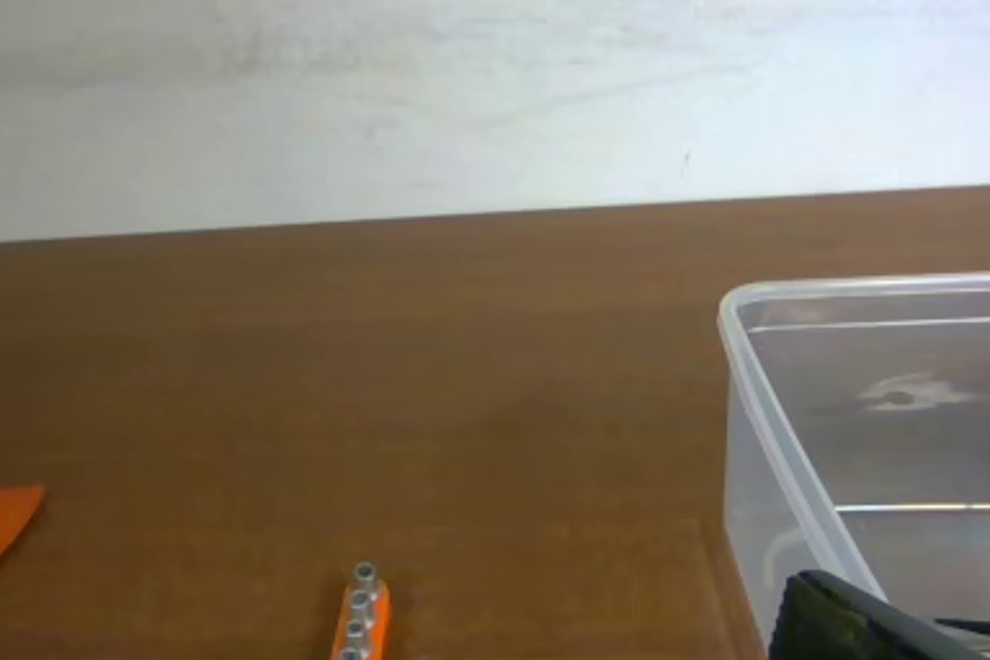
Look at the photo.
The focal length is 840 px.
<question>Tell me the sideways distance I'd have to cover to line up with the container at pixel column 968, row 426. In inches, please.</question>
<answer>8.7 inches right or so.</answer>
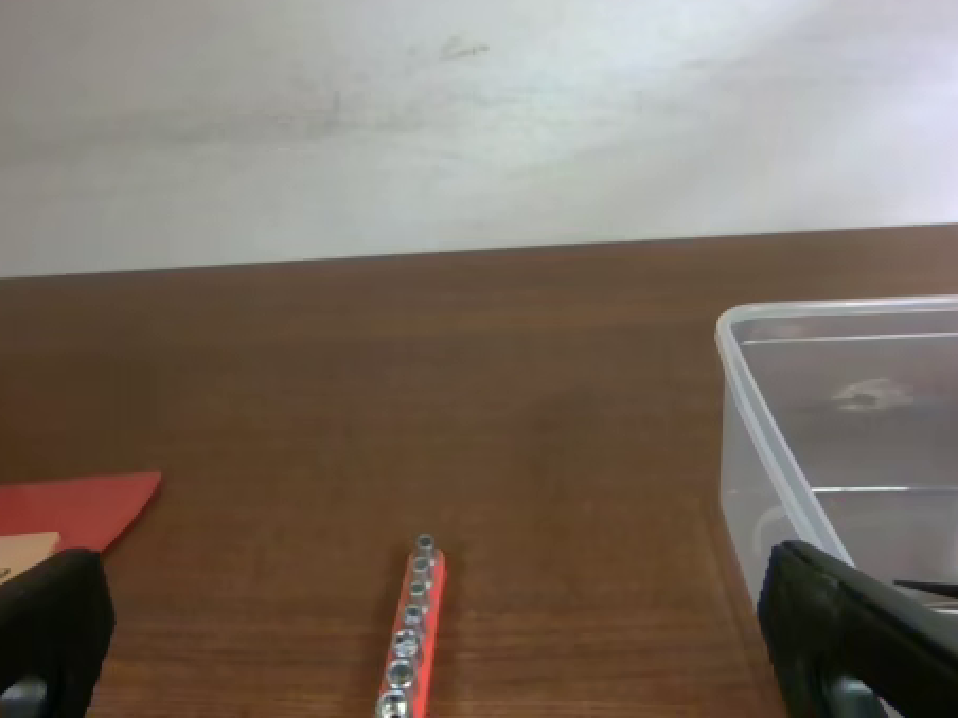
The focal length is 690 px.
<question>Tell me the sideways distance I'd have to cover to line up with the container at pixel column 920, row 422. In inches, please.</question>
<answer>8.7 inches right or so.</answer>
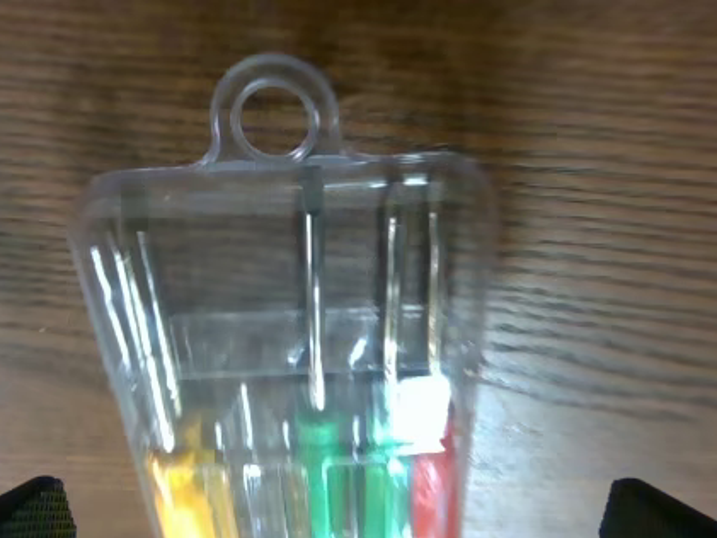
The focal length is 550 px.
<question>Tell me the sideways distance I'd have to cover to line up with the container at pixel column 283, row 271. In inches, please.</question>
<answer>0.4 inches left or so.</answer>
